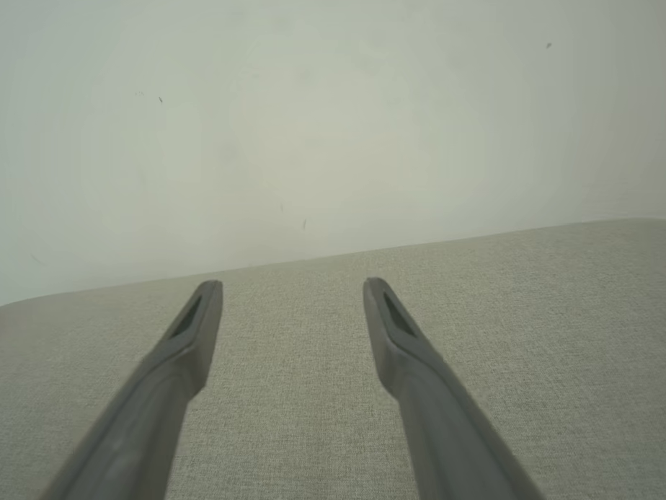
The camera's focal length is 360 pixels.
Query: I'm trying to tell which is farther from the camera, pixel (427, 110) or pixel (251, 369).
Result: It would be pixel (427, 110).
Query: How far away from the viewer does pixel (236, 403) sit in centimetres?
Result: Around 24.7 centimetres.
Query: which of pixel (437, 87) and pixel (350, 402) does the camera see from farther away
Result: Probably pixel (437, 87).
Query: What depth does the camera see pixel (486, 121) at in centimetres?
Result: 56.2 centimetres or so.
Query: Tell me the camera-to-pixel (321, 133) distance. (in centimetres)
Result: 58.2 centimetres from the camera.
